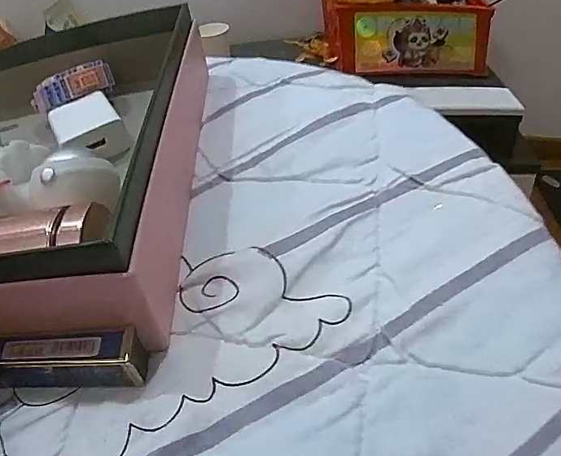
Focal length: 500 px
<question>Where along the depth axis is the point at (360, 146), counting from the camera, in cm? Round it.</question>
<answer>27</answer>
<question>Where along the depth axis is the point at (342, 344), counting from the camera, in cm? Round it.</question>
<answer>18</answer>
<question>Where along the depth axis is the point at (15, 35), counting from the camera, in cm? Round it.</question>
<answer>106</answer>
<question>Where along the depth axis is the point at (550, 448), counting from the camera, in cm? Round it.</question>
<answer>15</answer>
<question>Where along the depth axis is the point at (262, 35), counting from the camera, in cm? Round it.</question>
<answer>116</answer>
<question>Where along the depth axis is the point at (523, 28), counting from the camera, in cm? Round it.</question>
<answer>116</answer>
